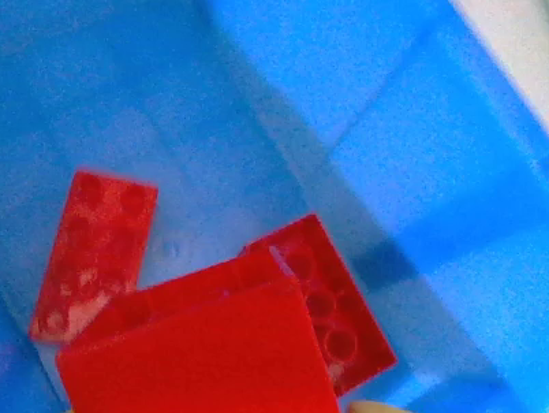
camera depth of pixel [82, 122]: 0.219 m
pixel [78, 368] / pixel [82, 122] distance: 0.175 m
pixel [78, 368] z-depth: 0.062 m
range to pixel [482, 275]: 0.163 m
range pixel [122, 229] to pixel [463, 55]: 0.121 m
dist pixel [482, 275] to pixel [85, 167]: 0.152 m
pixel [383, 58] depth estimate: 0.160 m
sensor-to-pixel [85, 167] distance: 0.213 m
